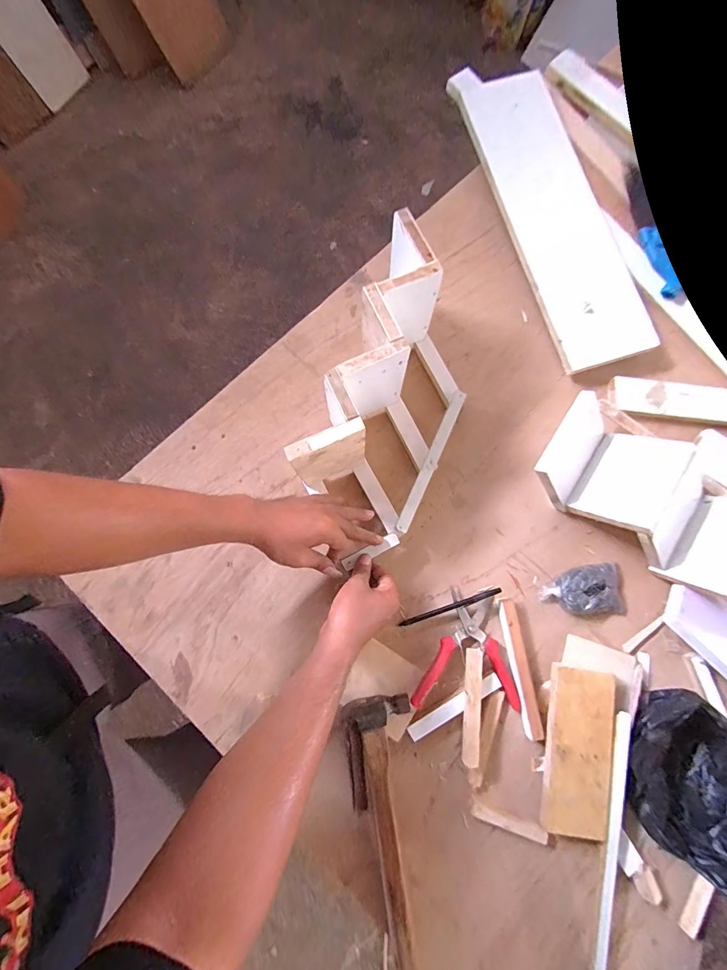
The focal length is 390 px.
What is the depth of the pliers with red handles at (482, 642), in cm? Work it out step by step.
Edge pixels: (500, 588), (413, 709)
Real size ≈ 20.9 cm
Size in pixels = √((500 - 413)² + (709 - 588)²) = 149 px
Depth = focal length × real size / size in pixels = 390 × 20.9 / 149 = 54.7 cm
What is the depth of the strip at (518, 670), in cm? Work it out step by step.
Edge pixels: (503, 598), (536, 742)
Real size ≈ 20.9 cm
Size in pixels = √((536 - 503)² + (742 - 598)²) = 148 px
Depth = focal length × real size / size in pixels = 390 × 20.9 / 148 = 55.1 cm
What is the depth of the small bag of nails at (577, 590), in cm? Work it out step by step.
Edge pixels: (539, 597), (622, 588)
Real size ≈ 12.2 cm
Size in pixels = √((622 - 539)² + (597 - 588)²) = 83 px
Depth = focal length × real size / size in pixels = 390 × 12.2 / 83 = 57.3 cm
